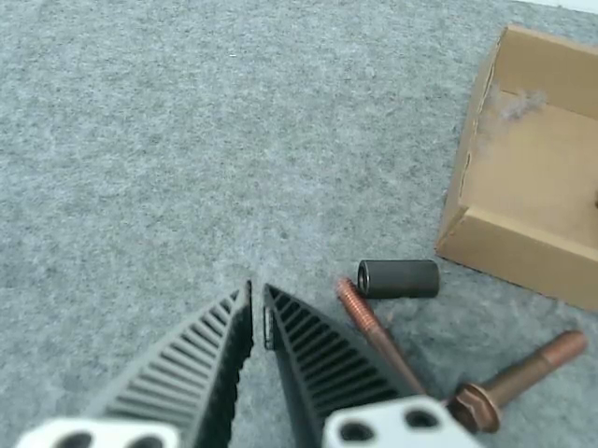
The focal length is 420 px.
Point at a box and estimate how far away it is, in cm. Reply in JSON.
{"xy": [523, 253], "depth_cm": 18.7}
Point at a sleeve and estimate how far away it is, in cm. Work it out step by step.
Location: (399, 278)
Endpoints: (357, 279), (439, 279)
Apparent size = 439 − 357 = 82 px
Physical size ≈ 3.7 cm
Distance from the camera = focal length × physical size ÷ apparent size = 420 × 3.7 ÷ 82 = 19.0 cm
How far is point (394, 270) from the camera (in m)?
0.19
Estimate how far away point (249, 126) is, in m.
0.25
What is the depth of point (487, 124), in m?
0.26
